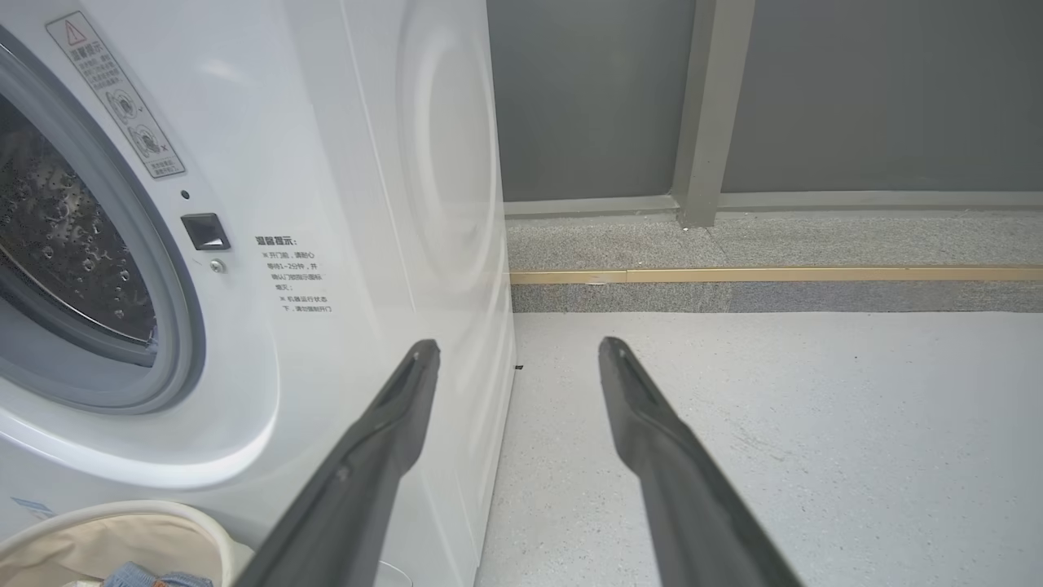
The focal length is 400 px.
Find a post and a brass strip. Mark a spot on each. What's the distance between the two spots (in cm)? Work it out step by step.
Post: pixel (701, 107), depth ~ 93.1 cm
Brass strip: pixel (815, 274), depth ~ 87.4 cm
Offset in the image plane ~ 45.7 cm
Depth offset = 93.1 - 87.4 = 5.7 cm
Straight-line distance = sqrt(offset in the image plane**2 + depth offset**2) = sqrt(45.7**2 + 5.7**2) = 46.1 cm
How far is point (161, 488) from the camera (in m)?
0.370
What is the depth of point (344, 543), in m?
0.060
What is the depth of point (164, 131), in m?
0.201
